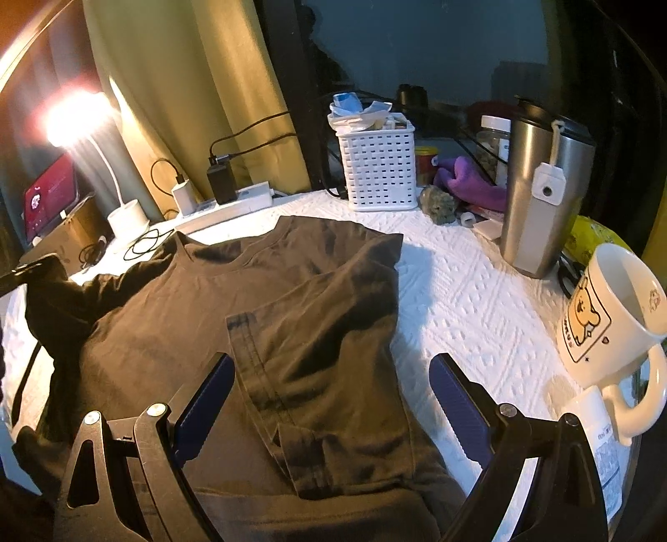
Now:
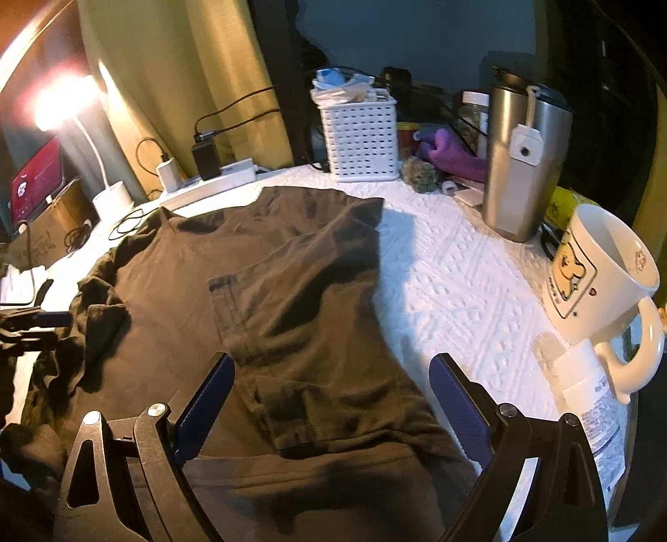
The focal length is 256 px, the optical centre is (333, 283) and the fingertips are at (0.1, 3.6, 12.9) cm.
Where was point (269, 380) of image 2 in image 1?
[289, 428]
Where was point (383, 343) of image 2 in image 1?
[399, 396]
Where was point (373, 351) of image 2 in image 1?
[389, 403]
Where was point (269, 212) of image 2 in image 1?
[287, 245]
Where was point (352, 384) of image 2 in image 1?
[368, 434]
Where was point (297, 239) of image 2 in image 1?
[316, 278]
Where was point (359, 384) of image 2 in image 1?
[374, 434]
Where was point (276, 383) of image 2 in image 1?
[295, 432]
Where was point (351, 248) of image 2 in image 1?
[370, 293]
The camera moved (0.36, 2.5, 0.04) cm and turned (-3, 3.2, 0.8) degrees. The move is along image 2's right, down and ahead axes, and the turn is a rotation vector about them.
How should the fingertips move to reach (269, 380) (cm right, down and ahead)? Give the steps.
Same point in image 1: (289, 428)
Lens distortion: too large to triangulate
Estimated depth ≈ 13.8 cm
Right of the camera ≈ -3.7 cm
Down from the camera ≈ 5.7 cm
Offset = (right, down, depth) - fingertips = (-3.7, 5.7, 13.8) - (0.1, 3.6, 12.9) = (-3.8, 2.1, 0.9) cm
Between the fingers? no
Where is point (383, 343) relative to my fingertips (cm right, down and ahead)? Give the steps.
Same point in image 1: (399, 396)
Lens distortion: too large to triangulate
Estimated depth ≈ 15.0 cm
Right of the camera ≈ 3.0 cm
Down from the camera ≈ 3.7 cm
Offset = (right, down, depth) - fingertips = (3.0, 3.7, 15.0) - (0.1, 3.6, 12.9) = (2.9, 0.1, 2.1) cm
Between the fingers? no
